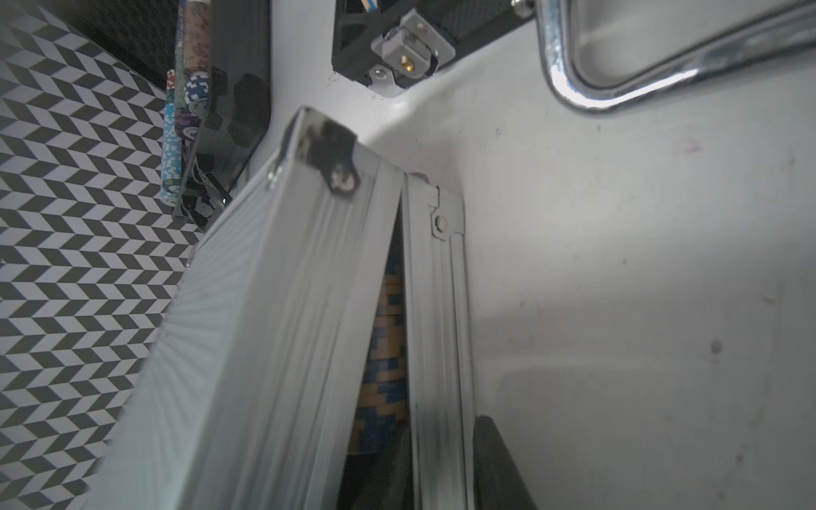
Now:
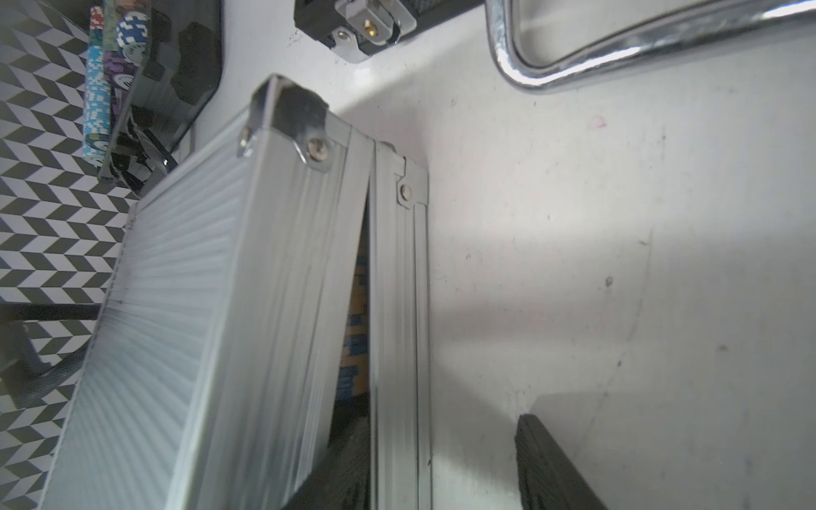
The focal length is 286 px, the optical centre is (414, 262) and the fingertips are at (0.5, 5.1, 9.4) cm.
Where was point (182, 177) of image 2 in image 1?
[232, 211]
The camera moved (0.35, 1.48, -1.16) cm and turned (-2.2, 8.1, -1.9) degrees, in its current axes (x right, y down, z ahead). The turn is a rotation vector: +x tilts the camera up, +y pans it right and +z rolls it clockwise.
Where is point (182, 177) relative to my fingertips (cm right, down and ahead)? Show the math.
Match in image 1: (232, 211)
Lens distortion: small, but non-square pixels can throw off triangulation
Depth by eye ≈ 13.5 cm
Right of the camera ≈ -11.0 cm
Down from the camera ≈ -3.8 cm
Offset = (right, down, depth) − fingertips = (-11.0, -3.8, 13.5) − (0.5, 5.1, 9.4) = (-11.5, -8.9, 4.1) cm
Would closing now pinch that exact spot? no
